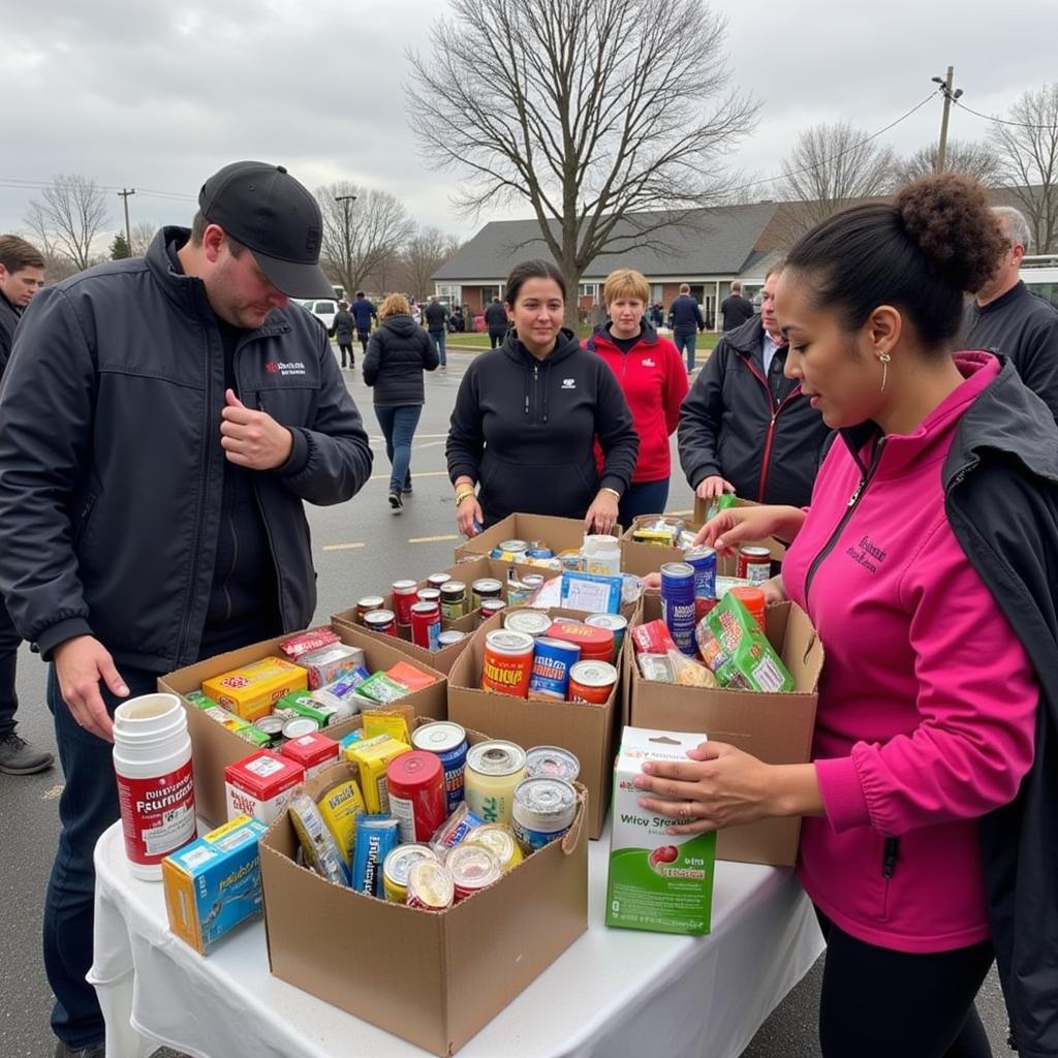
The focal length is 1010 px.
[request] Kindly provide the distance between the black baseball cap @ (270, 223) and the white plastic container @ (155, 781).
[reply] 0.82 m
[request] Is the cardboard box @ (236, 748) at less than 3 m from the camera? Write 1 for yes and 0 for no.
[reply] 1
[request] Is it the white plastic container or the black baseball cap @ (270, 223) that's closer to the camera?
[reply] The white plastic container
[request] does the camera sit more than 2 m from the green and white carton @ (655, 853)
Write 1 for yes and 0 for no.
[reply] 0
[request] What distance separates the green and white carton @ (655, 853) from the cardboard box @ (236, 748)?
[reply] 0.54 m
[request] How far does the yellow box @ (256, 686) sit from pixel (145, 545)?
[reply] 0.28 m
